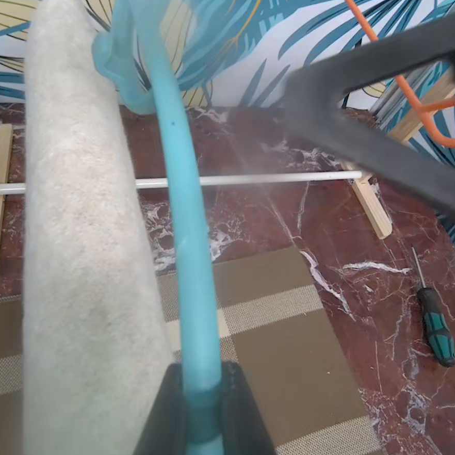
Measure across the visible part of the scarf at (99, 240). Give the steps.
Actual size ≈ 5.9 cm
Edges: (24, 240), (148, 240)
Size in the image = 148 - 24 = 124 px
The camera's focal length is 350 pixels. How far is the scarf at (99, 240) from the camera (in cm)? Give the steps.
Depth = focal length * actual size / size in the image = 350 * 5.9 / 124 = 16.7 cm
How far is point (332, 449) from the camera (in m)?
0.383
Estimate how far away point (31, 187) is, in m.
0.179
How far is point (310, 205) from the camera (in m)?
0.586
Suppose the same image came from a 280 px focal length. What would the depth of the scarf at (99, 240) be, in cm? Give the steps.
Depth = focal length * actual size / size in the image = 280 * 5.9 / 124 = 13.3 cm
